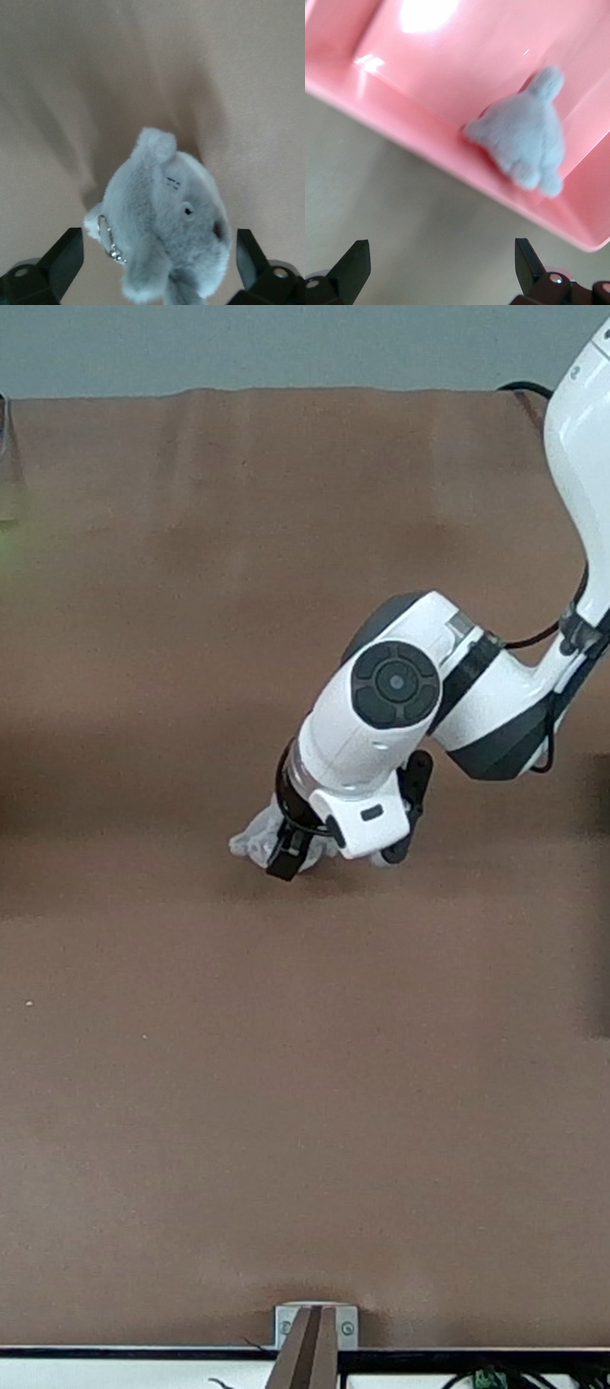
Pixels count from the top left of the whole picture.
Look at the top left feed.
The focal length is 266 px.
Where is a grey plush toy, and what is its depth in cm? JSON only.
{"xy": [160, 219], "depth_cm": 12.9}
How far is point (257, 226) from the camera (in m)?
0.217
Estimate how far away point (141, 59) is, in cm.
16.1
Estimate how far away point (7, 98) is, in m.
0.169
